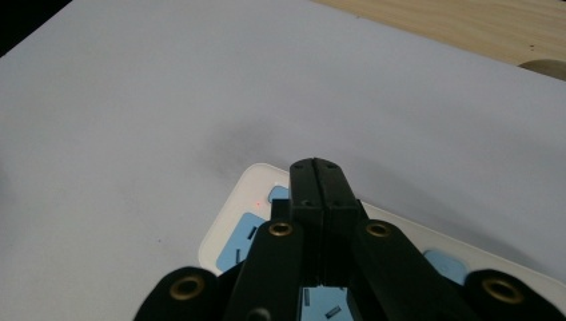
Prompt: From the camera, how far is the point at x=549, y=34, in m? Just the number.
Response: 0.219

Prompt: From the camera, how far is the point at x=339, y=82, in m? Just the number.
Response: 0.224

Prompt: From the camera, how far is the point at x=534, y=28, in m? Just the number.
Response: 0.223

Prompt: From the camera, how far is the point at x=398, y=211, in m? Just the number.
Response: 0.172

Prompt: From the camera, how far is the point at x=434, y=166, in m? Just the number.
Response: 0.177

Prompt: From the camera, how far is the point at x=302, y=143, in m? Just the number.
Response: 0.209

